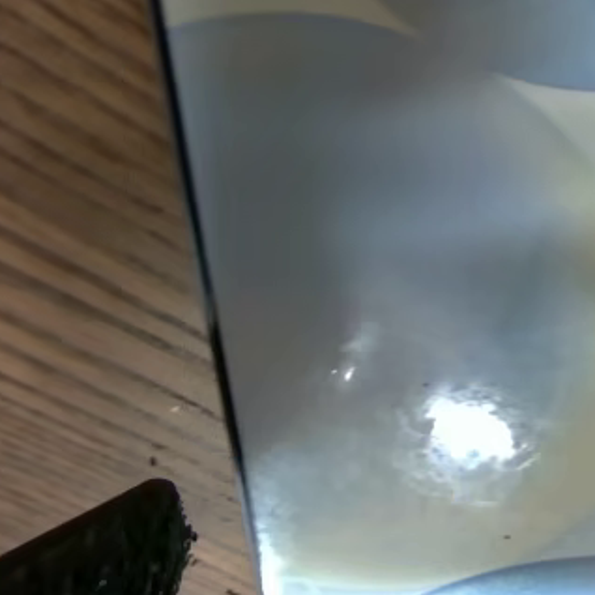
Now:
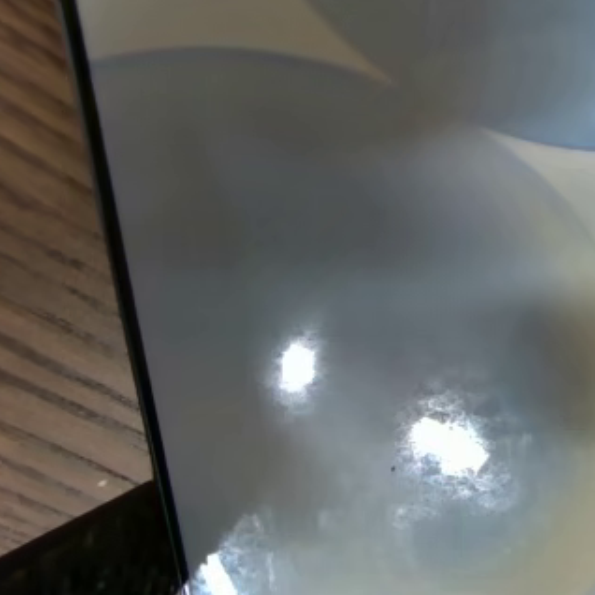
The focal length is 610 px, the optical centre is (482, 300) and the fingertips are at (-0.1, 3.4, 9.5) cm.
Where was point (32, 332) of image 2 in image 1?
[117, 270]
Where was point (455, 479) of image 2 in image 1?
[480, 393]
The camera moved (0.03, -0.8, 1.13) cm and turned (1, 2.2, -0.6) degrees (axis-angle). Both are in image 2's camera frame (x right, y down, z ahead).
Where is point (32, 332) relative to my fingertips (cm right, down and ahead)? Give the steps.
Same point in image 1: (117, 270)
Lens distortion: small
Without the rotation = (117, 270) rotated by (-1, -2.2, 0.6) degrees = (85, 276)
Disparity in y = 276 − 332 = -56 px
Pixels from centre = 276 − 300 = -24 px
Depth = (focal length × move down − pixels from centre × move ahead) / disparity = (610 × (-0.8) − (-24) × 1.13) / (-56) = (-488 − (-27.12)) / (-56) = -460.88 / (-56) = 8.2 cm
Right of the camera = (x − centre x) × depth / focal length = (32 − 482) × 8.2 / 610 = -6.0 cm
Down from the camera = (y − centre y) × depth / focal length = (332 − 300) × 8.2 / 610 = 0.4 cm
From the fingertips = (right, down, depth) − fingertips = (-6.0, 0.4, 8.2) − (-0.1, 3.4, 9.5) = (-5.9, -3.0, -1.3) cm
Between the fingers? no
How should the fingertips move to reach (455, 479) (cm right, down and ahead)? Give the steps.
Same point in image 1: (480, 393)
Lens distortion: small
Without the rotation = (480, 393) rotated by (-1, -2.2, 0.6) degrees = (455, 404)
Disparity in y = 404 − 479 = -75 px
Pixels from centre = 404 − 300 = 104 px
Depth = (focal length × move down − pixels from centre × move ahead) / disparity = (610 × (-0.8) − 104 × 1.13) / (-75) = (-488 − 117.52) / (-75) = -605.52 / (-75) = 8.1 cm
Right of the camera = (x − centre x) × depth / focal length = (455 − 482) × 8.1 / 610 = -0.4 cm
Down from the camera = (y − centre y) × depth / focal length = (479 − 300) × 8.1 / 610 = 2.4 cm
From the fingertips = (right, down, depth) − fingertips = (-0.4, 2.4, 8.1) − (-0.1, 3.4, 9.5) = (-0.3, -1.0, -1.4) cm
Between the fingers? maybe
